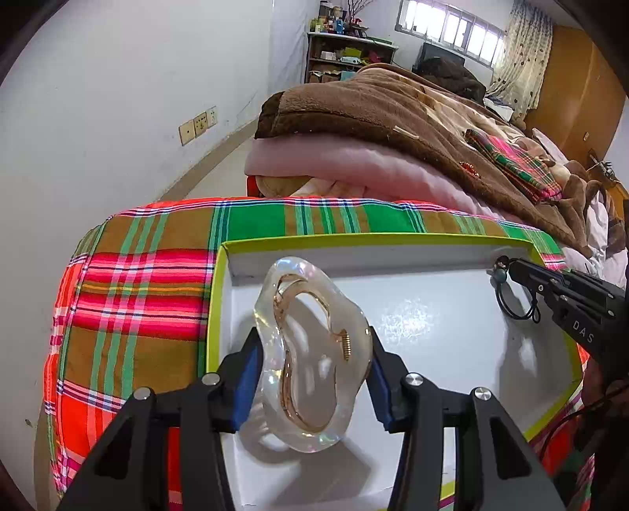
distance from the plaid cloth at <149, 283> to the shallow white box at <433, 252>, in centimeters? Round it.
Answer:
20 centimetres
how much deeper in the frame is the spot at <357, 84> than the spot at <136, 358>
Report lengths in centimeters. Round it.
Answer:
That's about 26 centimetres.
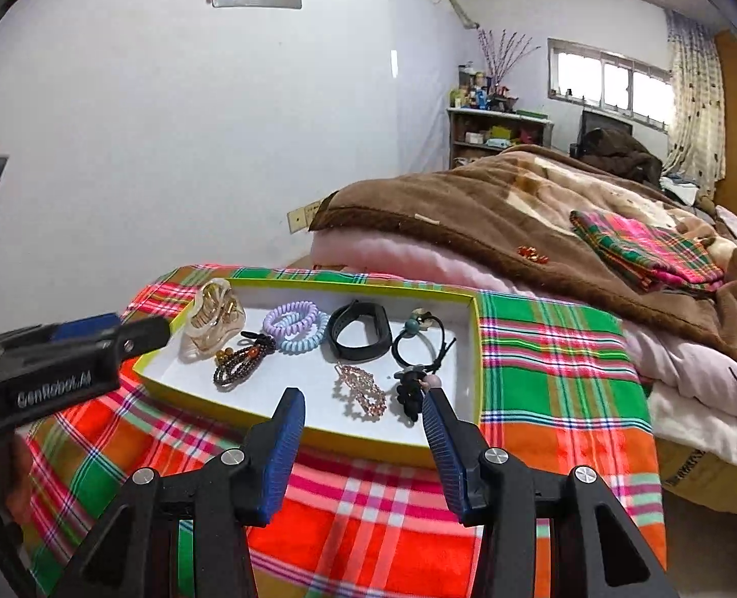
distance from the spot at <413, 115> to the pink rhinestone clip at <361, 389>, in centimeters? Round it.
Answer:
185 centimetres
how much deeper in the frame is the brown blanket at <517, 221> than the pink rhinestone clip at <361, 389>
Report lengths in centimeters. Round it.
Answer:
That's about 30 centimetres.
